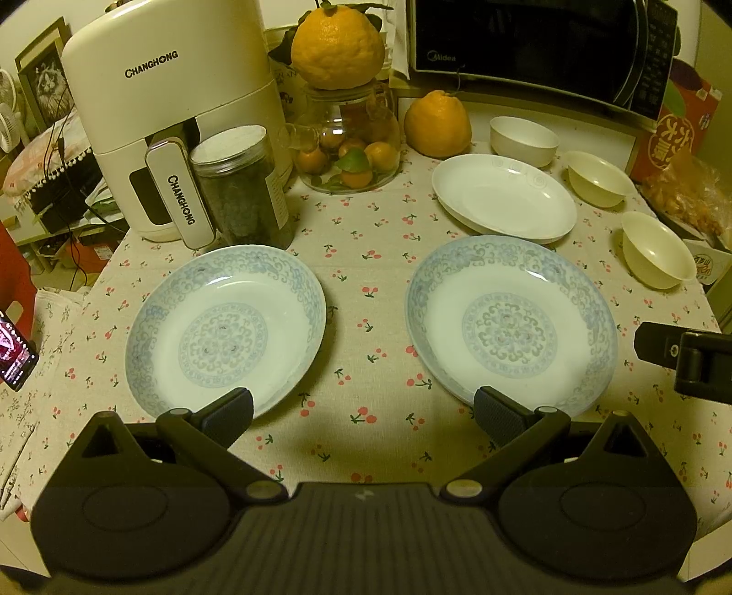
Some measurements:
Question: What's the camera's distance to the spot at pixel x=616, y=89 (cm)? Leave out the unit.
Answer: 32.9

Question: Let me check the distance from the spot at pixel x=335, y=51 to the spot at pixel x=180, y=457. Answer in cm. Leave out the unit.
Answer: 33.2

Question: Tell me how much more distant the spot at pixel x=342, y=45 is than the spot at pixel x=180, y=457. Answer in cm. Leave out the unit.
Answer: 17.3

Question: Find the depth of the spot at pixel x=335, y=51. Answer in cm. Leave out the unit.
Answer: 25.0

